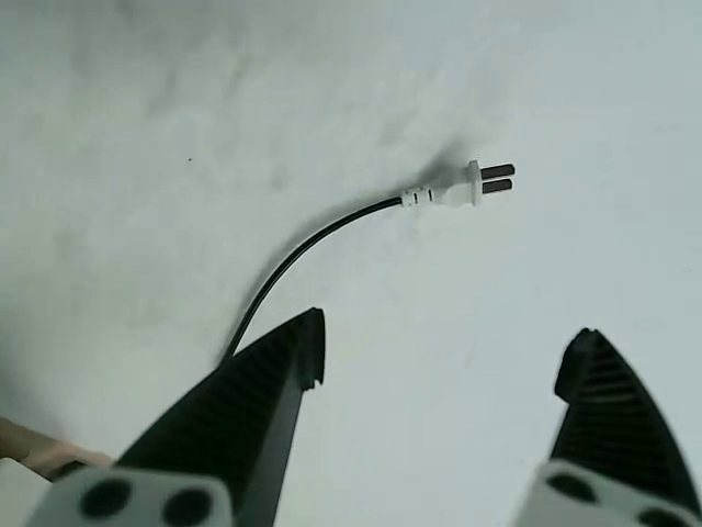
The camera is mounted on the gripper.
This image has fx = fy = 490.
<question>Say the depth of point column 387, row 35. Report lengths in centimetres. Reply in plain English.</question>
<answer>About 21.9 cm.</answer>
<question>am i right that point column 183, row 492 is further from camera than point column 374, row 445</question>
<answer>No.</answer>
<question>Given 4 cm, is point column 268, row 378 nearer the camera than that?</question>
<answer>No.</answer>
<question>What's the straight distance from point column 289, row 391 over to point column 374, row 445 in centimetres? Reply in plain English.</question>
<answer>Roughly 18.4 cm.</answer>
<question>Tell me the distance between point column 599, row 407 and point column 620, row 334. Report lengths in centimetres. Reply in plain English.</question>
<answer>It comes to 21.7 cm.</answer>
